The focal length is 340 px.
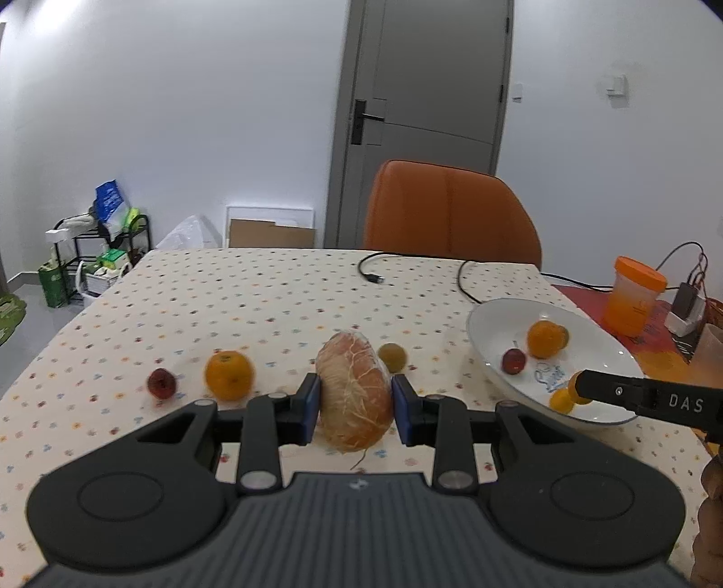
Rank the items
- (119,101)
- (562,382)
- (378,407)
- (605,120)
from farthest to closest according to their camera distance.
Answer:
(119,101)
(605,120)
(562,382)
(378,407)

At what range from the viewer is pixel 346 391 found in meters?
0.131

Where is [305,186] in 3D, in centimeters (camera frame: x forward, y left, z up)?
(162.5, 27.0, 58.9)

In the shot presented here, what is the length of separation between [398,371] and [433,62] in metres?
1.695

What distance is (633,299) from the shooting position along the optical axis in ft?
1.267

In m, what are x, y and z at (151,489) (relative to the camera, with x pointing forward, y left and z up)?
(0.049, 0.041, -0.037)

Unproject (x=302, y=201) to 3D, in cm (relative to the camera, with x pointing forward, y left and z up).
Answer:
(166.4, 28.5, 51.6)

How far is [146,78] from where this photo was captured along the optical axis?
1213 mm

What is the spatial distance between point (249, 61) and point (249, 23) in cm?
22.5

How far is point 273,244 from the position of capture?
5.440ft

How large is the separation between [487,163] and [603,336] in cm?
158.8

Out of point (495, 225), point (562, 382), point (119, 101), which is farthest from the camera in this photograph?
point (119, 101)

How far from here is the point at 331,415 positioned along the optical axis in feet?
0.421

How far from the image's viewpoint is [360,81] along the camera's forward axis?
1383mm

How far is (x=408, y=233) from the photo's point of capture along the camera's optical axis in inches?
25.98

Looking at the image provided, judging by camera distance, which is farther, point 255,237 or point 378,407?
point 255,237

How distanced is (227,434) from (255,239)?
65.40 inches

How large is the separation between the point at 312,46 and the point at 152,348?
64.52 inches

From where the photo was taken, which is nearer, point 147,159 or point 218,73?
point 218,73

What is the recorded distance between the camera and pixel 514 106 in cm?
139.8

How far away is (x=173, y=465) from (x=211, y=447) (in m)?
0.021

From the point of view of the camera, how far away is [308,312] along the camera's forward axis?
1.209ft

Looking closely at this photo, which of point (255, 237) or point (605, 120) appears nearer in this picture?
point (605, 120)
